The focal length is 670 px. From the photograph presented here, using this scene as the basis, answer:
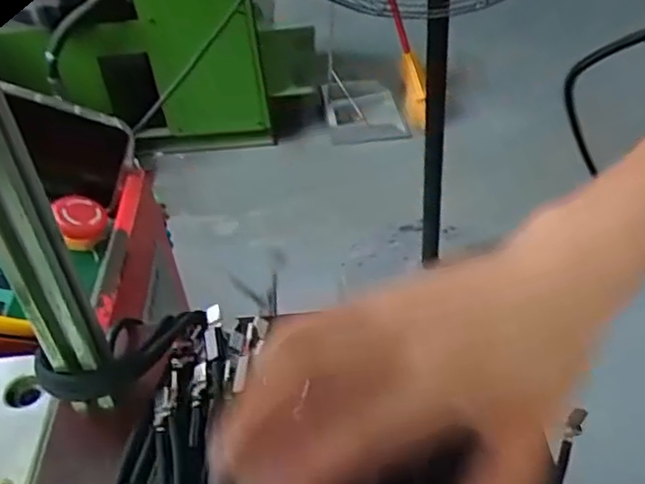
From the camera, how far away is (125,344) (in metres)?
0.366

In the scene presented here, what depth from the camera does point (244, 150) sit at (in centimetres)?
231.5

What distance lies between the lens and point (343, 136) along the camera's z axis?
86.54 inches

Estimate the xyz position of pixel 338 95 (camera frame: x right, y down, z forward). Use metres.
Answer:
(0.057, -0.511, 2.362)

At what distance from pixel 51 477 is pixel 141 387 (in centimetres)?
5.6

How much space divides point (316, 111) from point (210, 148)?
40.2 cm

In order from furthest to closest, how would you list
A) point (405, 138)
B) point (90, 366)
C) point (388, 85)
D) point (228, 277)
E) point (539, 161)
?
1. point (388, 85)
2. point (405, 138)
3. point (228, 277)
4. point (539, 161)
5. point (90, 366)

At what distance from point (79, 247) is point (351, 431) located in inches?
14.00

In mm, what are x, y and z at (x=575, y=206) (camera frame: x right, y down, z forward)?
(109, -15, 291)

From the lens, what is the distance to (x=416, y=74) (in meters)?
2.072

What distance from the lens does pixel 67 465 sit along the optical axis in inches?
12.08

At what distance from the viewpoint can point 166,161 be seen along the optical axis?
230.1cm

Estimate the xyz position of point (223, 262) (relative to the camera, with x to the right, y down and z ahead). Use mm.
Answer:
(-287, 59, 1954)

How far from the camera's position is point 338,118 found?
2266mm

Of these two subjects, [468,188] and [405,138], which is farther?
[405,138]

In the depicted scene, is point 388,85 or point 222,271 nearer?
point 222,271

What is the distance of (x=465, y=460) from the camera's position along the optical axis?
0.234 meters

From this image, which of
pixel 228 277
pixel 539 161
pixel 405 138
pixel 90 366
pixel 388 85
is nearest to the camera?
pixel 90 366

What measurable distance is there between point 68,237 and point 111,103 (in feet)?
5.063

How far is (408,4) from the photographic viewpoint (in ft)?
4.012

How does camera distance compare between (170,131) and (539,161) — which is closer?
(539,161)

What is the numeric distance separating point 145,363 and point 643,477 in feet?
1.267

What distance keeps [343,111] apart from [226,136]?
0.418 meters
